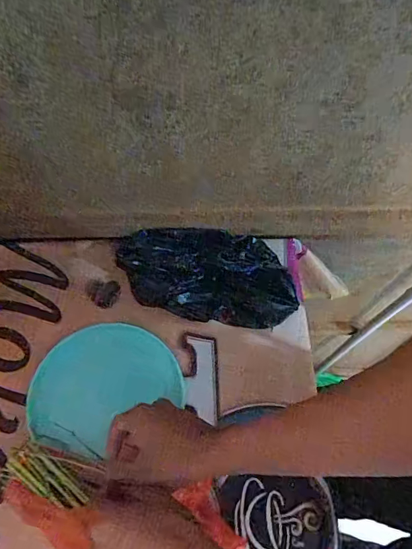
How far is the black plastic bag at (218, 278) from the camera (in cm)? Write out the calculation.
Edge pixels: (116, 264), (294, 286)
Actual size ≈ 25.1 cm
Size in the image = √((294 - 116)² + (286 - 264)²) = 179 px
Focal length ≈ 430 px
Depth = focal length · actual size / size in the image = 430 · 25.1 / 179 = 60.3 cm
